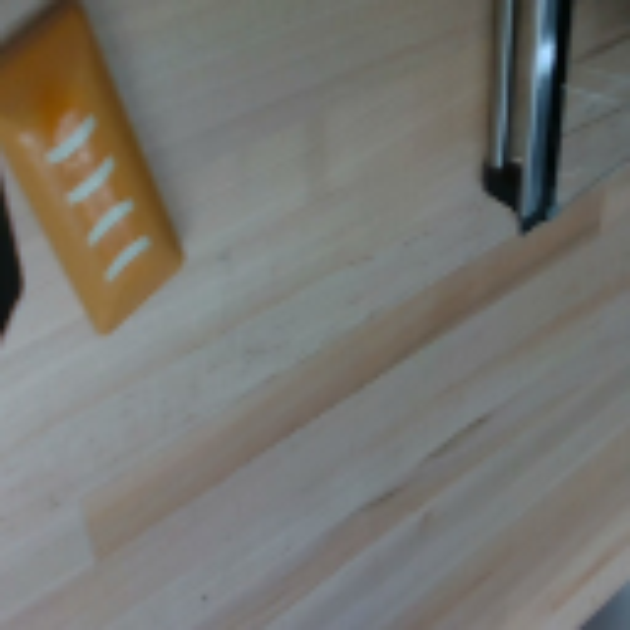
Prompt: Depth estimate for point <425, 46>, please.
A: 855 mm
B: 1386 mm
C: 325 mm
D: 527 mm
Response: C

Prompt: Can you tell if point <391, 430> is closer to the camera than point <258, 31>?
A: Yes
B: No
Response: B

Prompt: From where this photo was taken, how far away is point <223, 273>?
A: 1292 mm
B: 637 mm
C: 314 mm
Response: C

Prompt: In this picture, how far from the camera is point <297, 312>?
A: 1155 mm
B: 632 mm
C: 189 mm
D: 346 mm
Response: D

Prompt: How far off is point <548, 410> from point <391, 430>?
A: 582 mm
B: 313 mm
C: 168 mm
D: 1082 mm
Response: C

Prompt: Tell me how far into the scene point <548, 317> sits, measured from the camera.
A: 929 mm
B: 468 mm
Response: B

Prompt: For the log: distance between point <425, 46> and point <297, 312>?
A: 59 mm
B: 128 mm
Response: B

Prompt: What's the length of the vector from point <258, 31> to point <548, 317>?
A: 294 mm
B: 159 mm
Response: A

